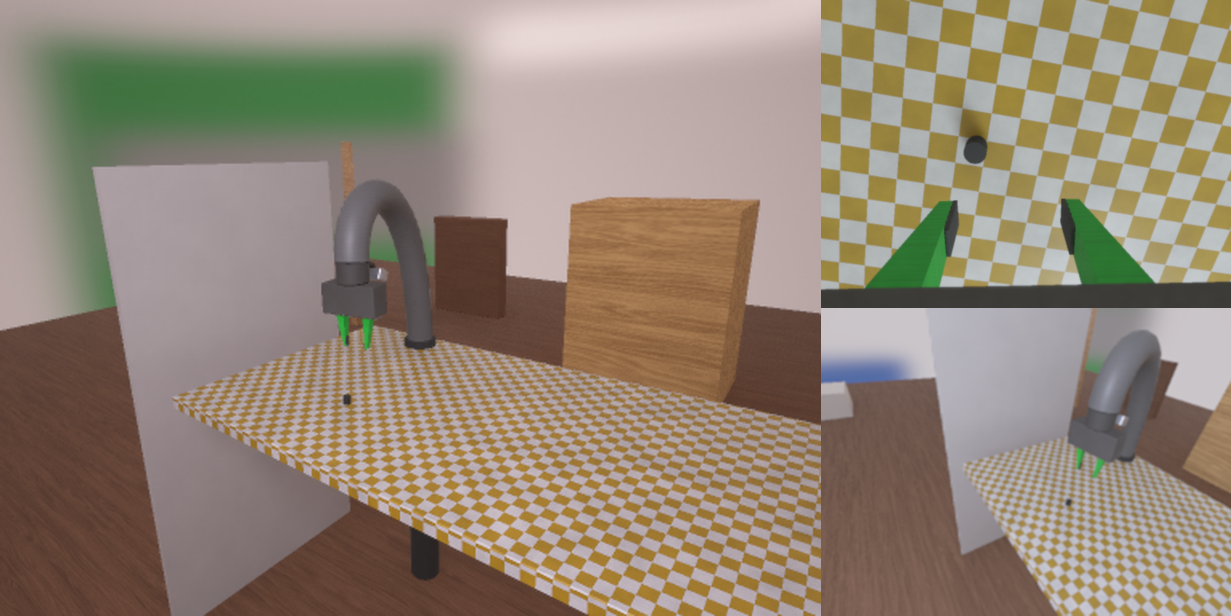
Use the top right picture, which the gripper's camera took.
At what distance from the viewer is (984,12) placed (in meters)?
0.232

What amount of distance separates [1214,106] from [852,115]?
27.3 centimetres

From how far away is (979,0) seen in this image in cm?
22.9

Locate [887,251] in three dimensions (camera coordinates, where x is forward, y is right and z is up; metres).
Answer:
(0.293, -0.120, -0.085)

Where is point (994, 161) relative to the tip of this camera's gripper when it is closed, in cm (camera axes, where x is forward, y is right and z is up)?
(12.7, -1.8, 1.8)

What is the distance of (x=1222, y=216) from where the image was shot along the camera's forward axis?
11.79 inches

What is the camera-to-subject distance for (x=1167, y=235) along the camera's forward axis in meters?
0.303

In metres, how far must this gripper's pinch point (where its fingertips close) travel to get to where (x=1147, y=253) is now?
0.212

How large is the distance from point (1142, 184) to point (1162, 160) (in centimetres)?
2.5

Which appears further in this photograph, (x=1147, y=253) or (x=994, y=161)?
(x=1147, y=253)

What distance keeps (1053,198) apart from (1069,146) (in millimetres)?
46

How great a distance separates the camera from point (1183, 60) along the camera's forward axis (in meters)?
0.252

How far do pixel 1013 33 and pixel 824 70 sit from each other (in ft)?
0.452

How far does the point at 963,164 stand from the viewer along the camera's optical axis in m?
0.269

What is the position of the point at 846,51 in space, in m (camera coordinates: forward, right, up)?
(0.235, -0.126, 0.072)

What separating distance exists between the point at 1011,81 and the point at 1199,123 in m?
0.150

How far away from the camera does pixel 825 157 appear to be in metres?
0.260

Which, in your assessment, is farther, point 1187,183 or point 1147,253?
point 1147,253

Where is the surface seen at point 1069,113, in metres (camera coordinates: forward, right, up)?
(0.260, 0.033, 0.030)

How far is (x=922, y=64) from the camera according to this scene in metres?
0.241

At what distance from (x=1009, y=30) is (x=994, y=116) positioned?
62 mm

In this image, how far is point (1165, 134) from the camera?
271 millimetres
